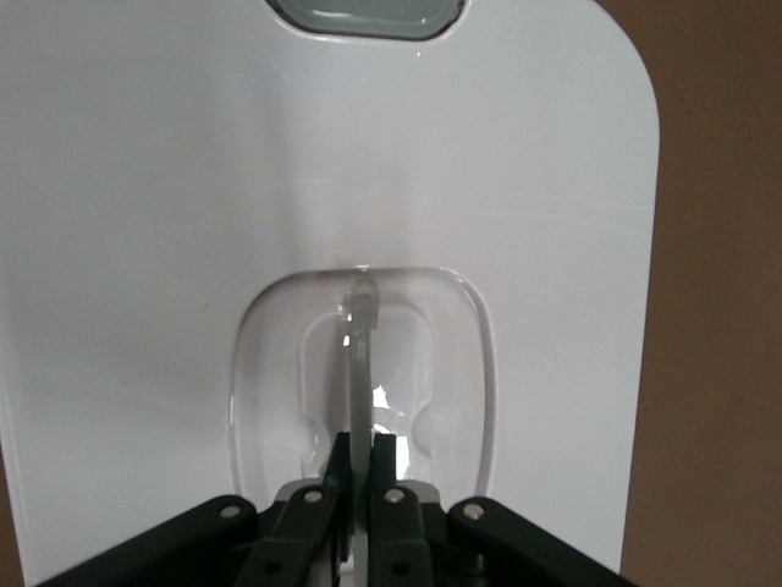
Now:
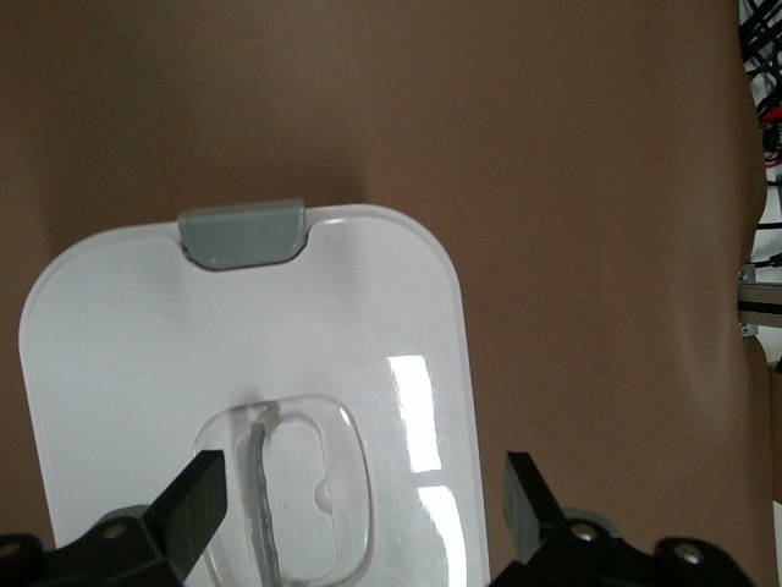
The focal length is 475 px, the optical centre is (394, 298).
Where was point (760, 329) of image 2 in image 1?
out of view
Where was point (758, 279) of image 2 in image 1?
out of view
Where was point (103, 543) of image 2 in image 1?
on the gripper
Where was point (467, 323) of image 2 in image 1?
hidden
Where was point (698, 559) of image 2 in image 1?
on the gripper
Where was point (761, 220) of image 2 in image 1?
out of view
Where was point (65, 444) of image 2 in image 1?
[42, 292]
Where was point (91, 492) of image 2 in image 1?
[77, 374]
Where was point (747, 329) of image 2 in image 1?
out of view
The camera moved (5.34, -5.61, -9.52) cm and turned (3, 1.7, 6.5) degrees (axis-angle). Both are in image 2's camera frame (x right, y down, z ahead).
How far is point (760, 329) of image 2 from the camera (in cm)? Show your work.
Same point in image 1: out of view, so can't triangulate
Depth ≈ 52.9 cm
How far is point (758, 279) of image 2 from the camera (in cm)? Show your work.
Same point in image 1: out of view, so can't triangulate
Depth ≈ 52.1 cm
